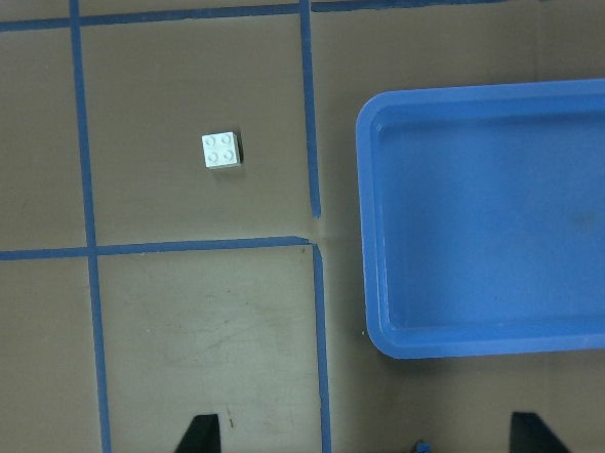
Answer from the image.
Point the gripper at the blue tray near (507,195): going by the camera picture, up or down? Answer: up
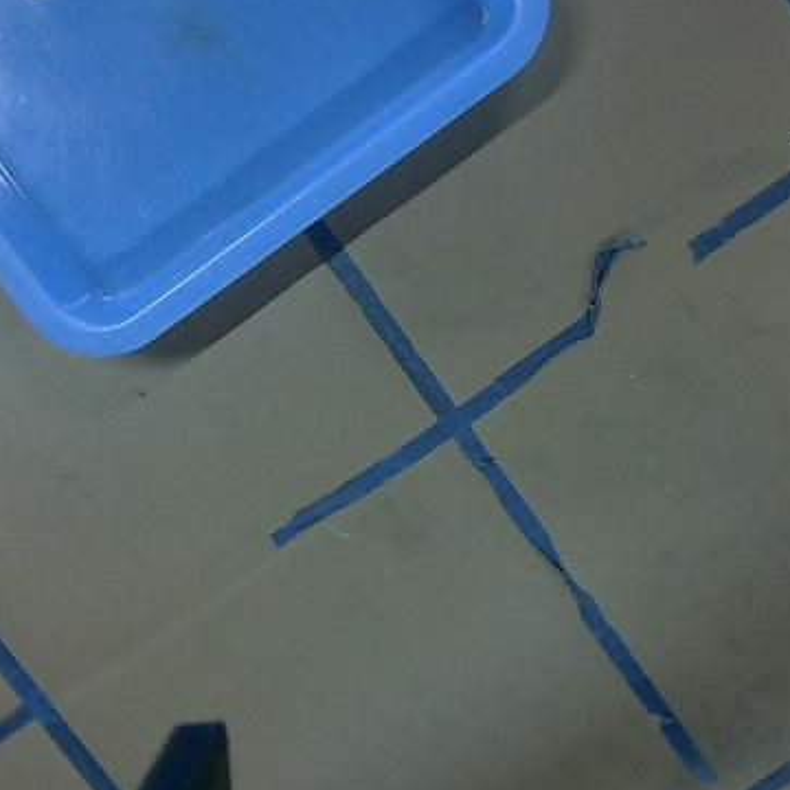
Point the gripper at the blue tray near (139,62): going by the camera picture, up or down? Answer: up
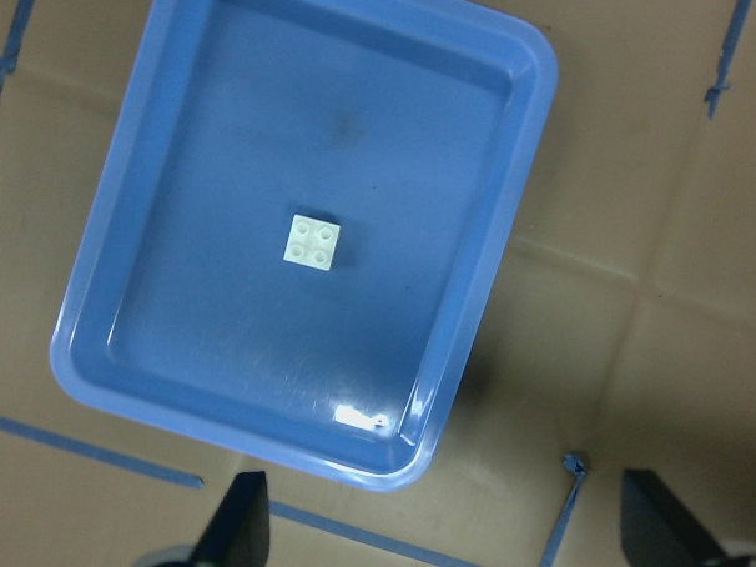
Point the gripper at the blue tray near (372,104): going by the camera picture, up or down? Answer: up
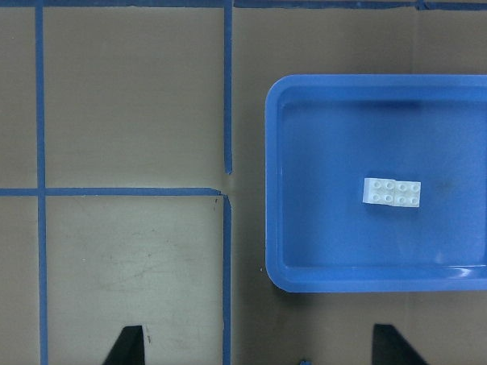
Point the gripper at the blue tray near (339,130): going by the camera picture, up or down? Answer: up
